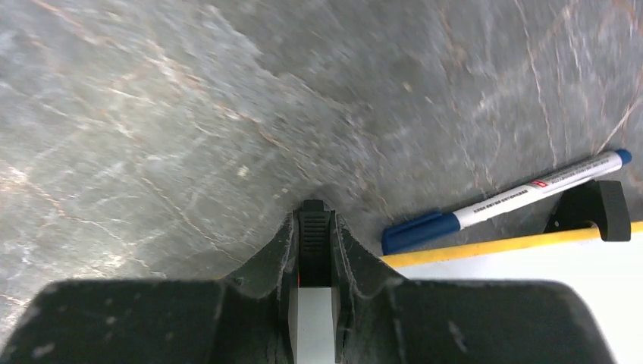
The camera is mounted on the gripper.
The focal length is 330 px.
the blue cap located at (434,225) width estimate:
0.013 meters
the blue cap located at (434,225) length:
0.041 meters
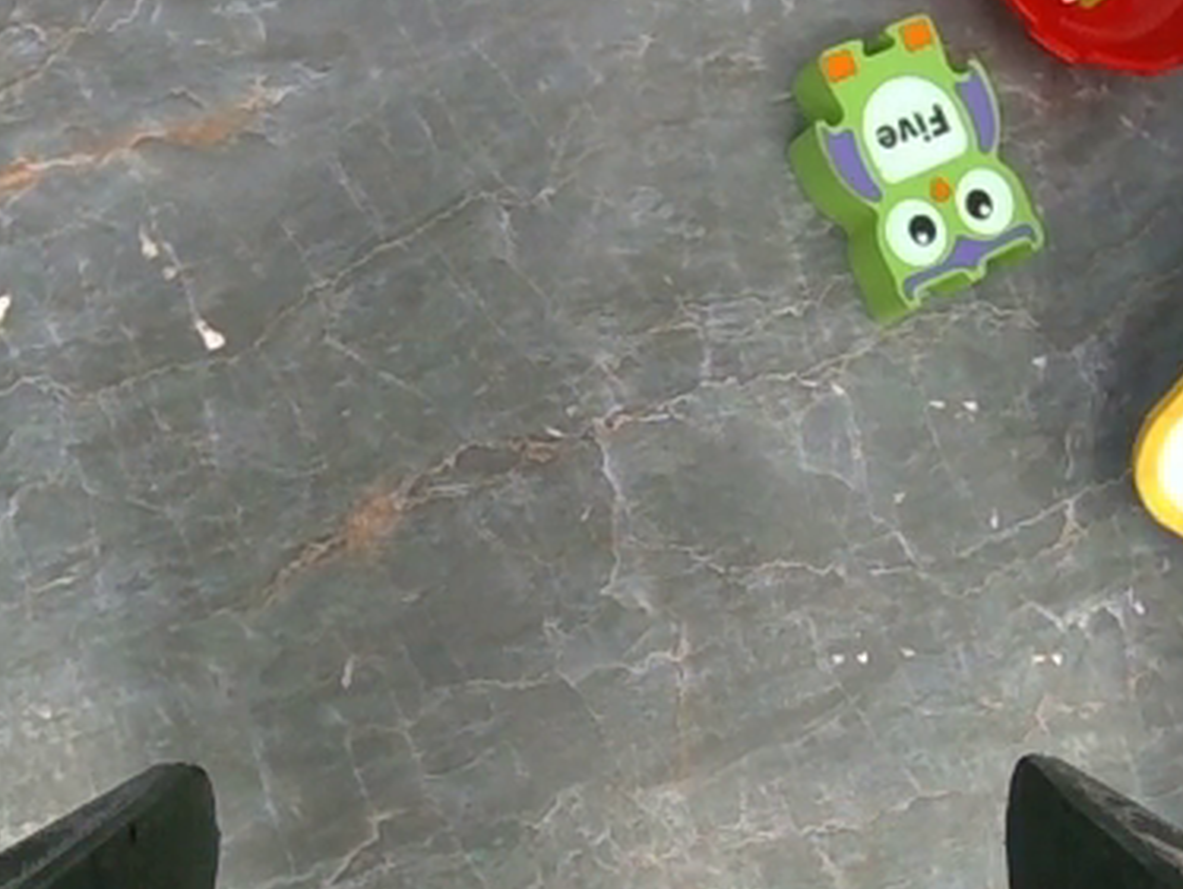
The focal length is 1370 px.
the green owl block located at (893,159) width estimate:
0.054 meters
